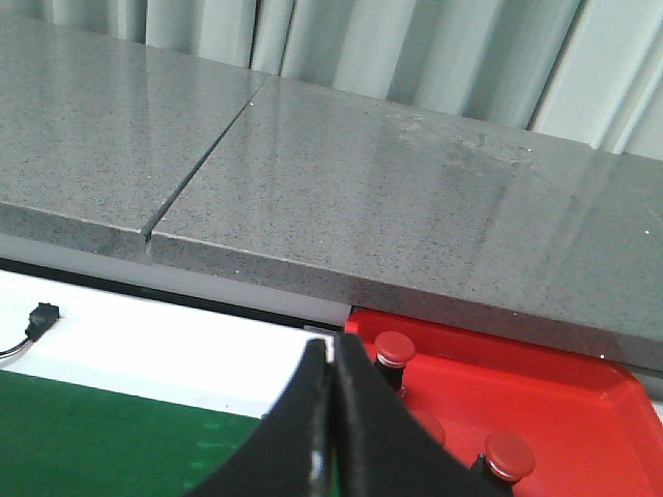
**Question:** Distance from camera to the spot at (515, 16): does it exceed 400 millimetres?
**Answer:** yes

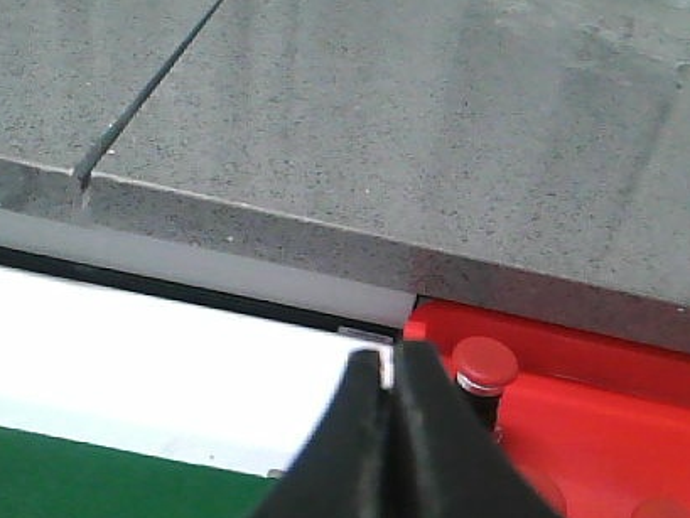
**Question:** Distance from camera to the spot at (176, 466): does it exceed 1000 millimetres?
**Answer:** no

